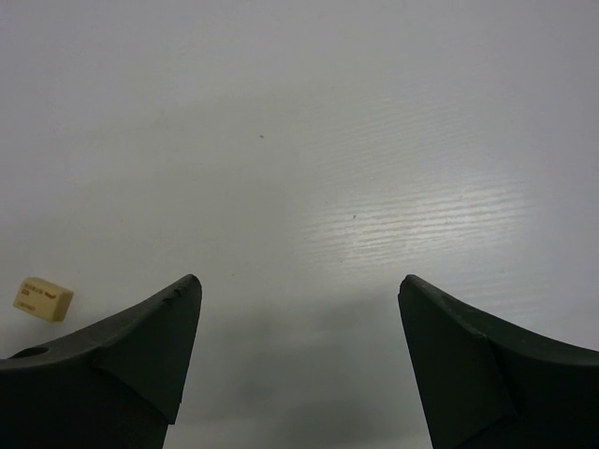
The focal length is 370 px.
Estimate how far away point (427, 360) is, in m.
0.116
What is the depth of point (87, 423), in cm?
7.1
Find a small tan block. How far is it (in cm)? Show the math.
Location: (42, 298)
Edge pixels: (20, 289), (66, 308)
Apparent size = √((66 − 20)² + (308 − 289)²) = 50 px
True size ≈ 3.4 cm
Distance = focal length × true size ÷ apparent size = 370 × 3.4 ÷ 50 = 25.2 cm
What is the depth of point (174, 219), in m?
0.253
